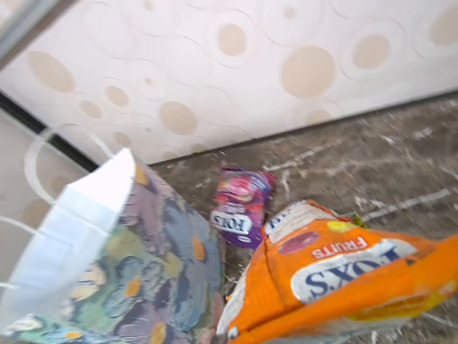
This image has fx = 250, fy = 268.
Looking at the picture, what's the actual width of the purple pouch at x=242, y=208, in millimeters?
The purple pouch at x=242, y=208 measures 107 mm across.

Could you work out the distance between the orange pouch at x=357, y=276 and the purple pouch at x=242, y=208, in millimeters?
The real-world distance between the orange pouch at x=357, y=276 and the purple pouch at x=242, y=208 is approximately 408 mm.

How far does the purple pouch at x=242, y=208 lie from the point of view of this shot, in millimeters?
Looking through the camera, the purple pouch at x=242, y=208 is about 493 mm away.

